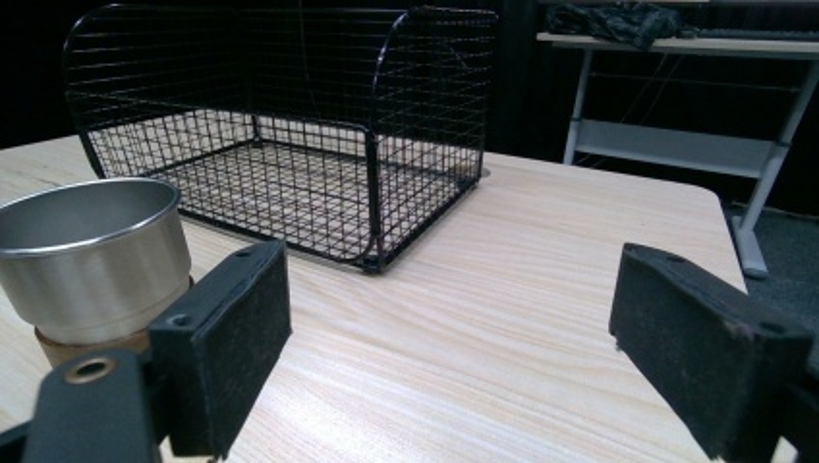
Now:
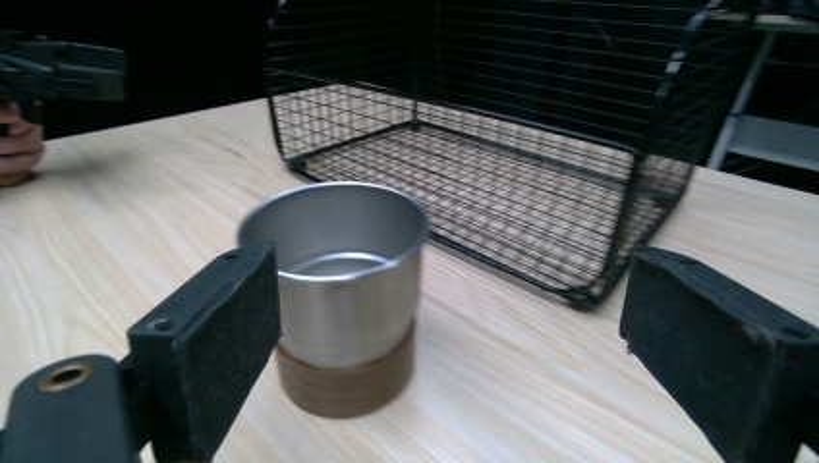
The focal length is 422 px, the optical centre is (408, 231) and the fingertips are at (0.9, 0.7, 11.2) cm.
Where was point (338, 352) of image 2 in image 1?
[103, 321]
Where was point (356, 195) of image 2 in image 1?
[115, 190]
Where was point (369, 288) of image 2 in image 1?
[120, 249]
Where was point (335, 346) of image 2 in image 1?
[97, 315]
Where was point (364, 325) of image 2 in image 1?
[125, 285]
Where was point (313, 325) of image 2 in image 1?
[69, 295]
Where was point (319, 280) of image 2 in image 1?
[62, 249]
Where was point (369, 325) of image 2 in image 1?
[132, 284]
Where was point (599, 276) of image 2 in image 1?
[371, 241]
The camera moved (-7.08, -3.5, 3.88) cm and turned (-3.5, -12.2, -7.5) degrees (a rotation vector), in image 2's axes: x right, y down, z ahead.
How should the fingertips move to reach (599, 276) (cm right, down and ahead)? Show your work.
Same point in image 1: (371, 241)
Lens distortion: small
Without the rotation = (371, 241) rotated by (3.5, 12.2, 7.5) degrees = (462, 216)
Shift in x = 462 - 599 = -137 px
Pixels from centre = 462 - 408 = 54 px
Depth = (focal length * move right - pixels from centre * move ahead) / shift = (422 * (-7.08) - 54 * 3.88) / (-137) = (-2987.76 - 209.52) / (-137) = -3197.28 / (-137) = 23.3 cm
Right of the camera = (x - centre x) * depth / focal length = (599 - 408) * 23.3 / 422 = 10.5 cm
Down from the camera = (y - centre y) * depth / focal length = (276 - 231) * 23.3 / 422 = 2.5 cm
From the fingertips = (right, down, depth) - fingertips = (10.5, 2.5, 23.3) - (0.9, 0.7, 11.2) = (9.6, 1.8, 12.1) cm
Would closing now pinch that exact spot? no
